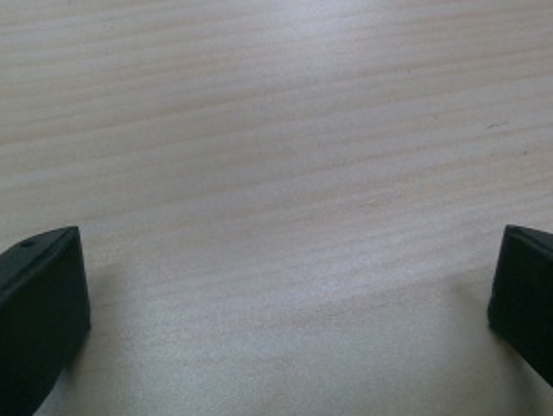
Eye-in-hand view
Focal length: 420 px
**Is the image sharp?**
No, it looks somewhat soft and grainy.

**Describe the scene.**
The view looks down at a pale surface with a light wood grain, with no loose objects on it. Two dark gripper fingers show at the lower left and lower right edges. A few small dark marks are visible on the surface toward the right.

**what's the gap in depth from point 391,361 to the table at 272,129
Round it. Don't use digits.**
one inch

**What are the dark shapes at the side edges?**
They appear to be the fingers of the gripper.

